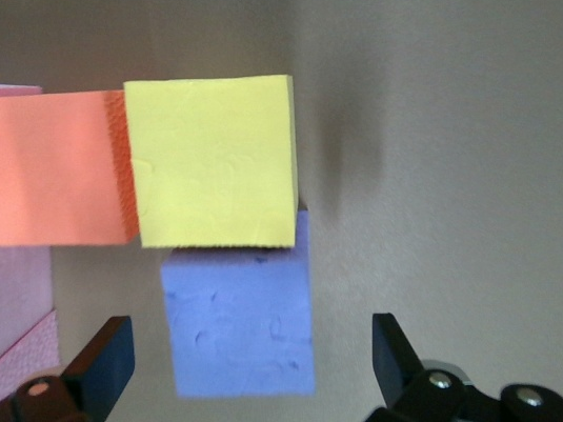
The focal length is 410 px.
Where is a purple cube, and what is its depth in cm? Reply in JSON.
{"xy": [242, 321], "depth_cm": 15.8}
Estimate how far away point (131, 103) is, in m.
0.147
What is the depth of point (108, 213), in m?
0.156
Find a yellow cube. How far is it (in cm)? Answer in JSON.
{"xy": [214, 161], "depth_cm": 15.0}
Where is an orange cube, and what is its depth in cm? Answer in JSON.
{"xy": [45, 171], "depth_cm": 15.4}
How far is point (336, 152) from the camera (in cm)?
20.7
